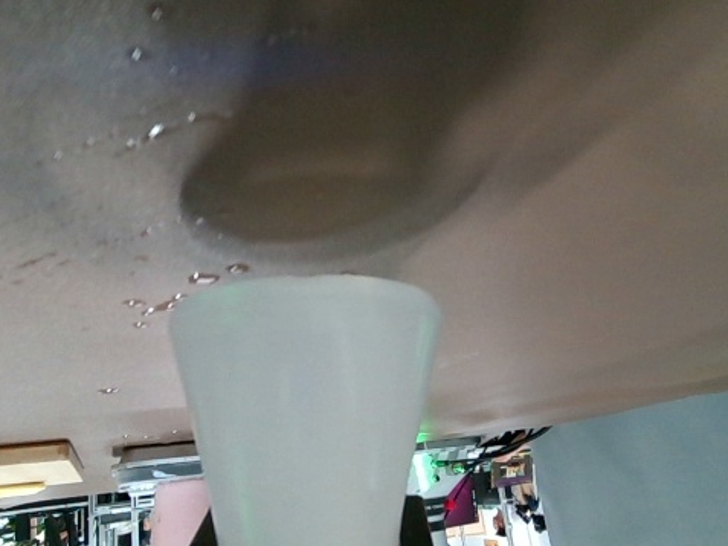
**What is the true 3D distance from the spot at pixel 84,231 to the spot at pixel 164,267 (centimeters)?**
It comes to 3 centimeters.

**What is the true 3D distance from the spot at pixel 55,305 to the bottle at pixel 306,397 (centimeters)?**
It comes to 11 centimeters.

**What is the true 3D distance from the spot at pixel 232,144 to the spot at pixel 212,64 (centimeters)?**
It comes to 2 centimeters.

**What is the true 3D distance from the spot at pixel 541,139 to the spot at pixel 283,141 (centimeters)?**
It comes to 6 centimeters.

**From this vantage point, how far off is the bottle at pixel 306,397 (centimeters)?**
Around 12 centimeters.

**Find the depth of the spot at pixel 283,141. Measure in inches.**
About 5 inches.

